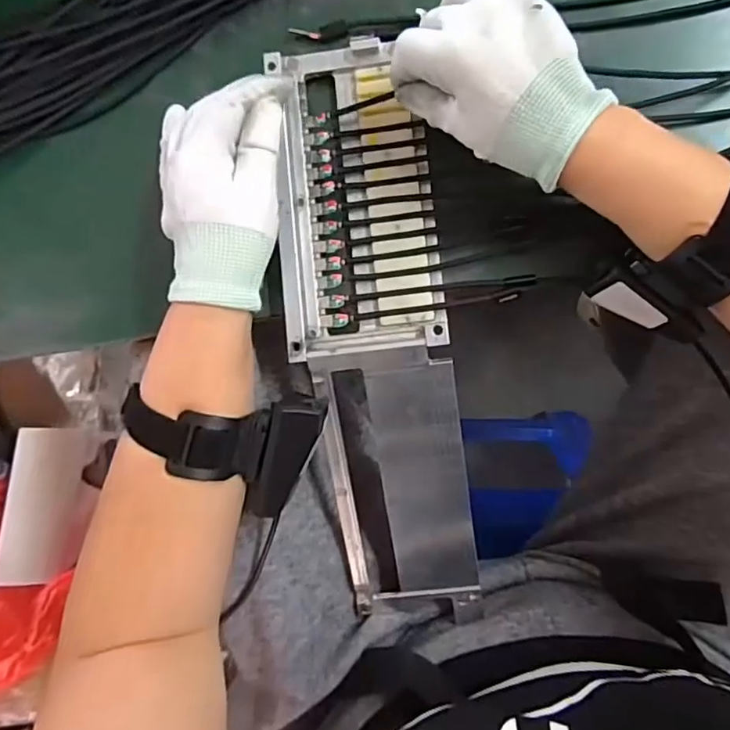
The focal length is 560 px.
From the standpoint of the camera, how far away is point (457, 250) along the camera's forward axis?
0.351m

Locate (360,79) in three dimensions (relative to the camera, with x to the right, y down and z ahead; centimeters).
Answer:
(-0.3, -19.0, 34.8)

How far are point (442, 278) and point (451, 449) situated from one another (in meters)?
0.112

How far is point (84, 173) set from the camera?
1.286 feet

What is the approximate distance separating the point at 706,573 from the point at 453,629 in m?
0.177

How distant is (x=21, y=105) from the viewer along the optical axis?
15.36 inches

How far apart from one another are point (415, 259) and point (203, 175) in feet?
0.443

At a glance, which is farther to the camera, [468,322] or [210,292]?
[468,322]

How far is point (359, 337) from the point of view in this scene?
358 mm

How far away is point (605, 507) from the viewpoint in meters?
0.428

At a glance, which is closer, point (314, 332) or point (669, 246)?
point (669, 246)

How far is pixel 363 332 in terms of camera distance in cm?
35.9

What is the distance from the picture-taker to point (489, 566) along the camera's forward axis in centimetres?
46.5

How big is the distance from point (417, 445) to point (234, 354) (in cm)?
13.2

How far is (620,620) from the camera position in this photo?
0.395 meters

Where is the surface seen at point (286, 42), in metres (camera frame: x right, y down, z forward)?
(-0.054, -0.228, 0.370)

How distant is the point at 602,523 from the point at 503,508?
0.767 feet

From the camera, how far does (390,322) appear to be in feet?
1.160

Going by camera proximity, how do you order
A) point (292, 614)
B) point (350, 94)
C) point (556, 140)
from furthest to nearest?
point (292, 614)
point (350, 94)
point (556, 140)

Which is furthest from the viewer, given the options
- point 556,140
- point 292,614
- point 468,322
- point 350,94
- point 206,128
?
point 468,322

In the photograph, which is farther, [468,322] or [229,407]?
[468,322]

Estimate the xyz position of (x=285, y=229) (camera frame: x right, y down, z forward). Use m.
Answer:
(-0.049, -0.088, 0.353)

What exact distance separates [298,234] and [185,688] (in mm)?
255
